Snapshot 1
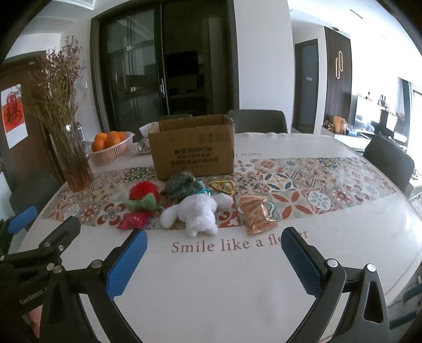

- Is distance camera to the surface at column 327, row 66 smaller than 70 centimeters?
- No.
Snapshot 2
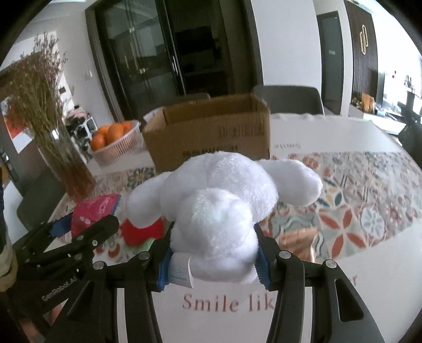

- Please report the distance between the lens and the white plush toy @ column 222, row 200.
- 7.6 centimeters.
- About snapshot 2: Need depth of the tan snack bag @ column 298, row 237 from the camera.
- 19.8 centimeters.
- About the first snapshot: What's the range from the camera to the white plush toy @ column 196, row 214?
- 29.3 centimeters.
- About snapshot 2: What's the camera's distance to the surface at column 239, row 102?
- 36.3 centimeters.
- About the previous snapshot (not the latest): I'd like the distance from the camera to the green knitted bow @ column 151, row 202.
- 34.4 centimeters.
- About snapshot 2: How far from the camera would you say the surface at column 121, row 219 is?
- 32.9 centimeters.
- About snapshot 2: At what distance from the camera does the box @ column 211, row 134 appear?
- 27.1 centimeters.
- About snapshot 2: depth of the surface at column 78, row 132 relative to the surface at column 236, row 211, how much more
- 128.8 centimeters.
